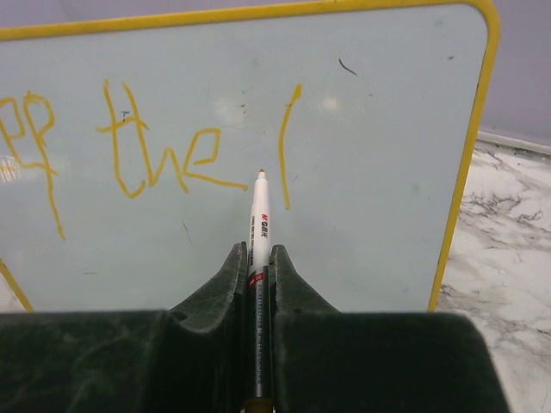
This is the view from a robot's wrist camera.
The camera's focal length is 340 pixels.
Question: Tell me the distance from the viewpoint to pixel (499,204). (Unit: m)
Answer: It's 0.409 m away.

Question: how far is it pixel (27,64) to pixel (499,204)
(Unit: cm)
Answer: Best guess: 47.4 cm.

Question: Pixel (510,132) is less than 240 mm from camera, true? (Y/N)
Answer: N

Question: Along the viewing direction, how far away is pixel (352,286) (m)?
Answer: About 0.264 m.

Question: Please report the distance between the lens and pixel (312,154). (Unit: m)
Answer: Around 0.212 m.

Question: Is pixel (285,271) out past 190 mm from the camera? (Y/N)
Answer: N

